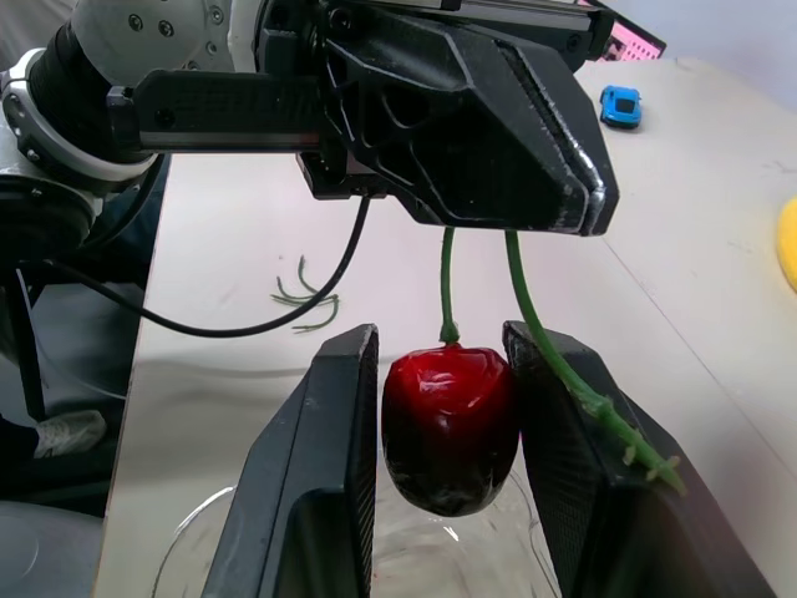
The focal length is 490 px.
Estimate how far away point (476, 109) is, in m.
0.062
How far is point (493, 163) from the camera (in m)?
0.063
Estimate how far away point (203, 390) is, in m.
0.316
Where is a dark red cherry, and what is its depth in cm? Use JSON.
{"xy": [448, 431], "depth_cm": 7.5}
